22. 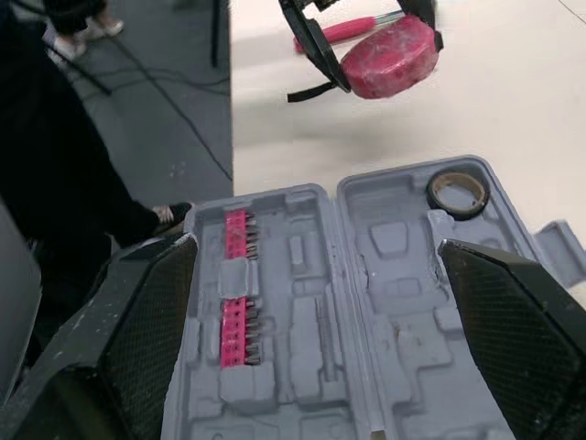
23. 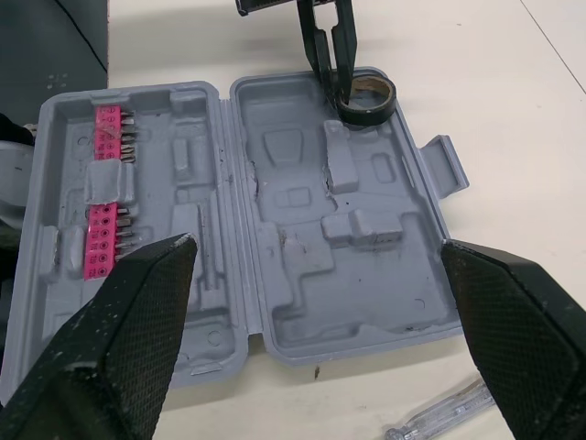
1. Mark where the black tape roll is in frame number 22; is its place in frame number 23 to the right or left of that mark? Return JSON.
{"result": "left"}
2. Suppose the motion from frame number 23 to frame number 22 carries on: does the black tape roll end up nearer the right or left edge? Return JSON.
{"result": "right"}
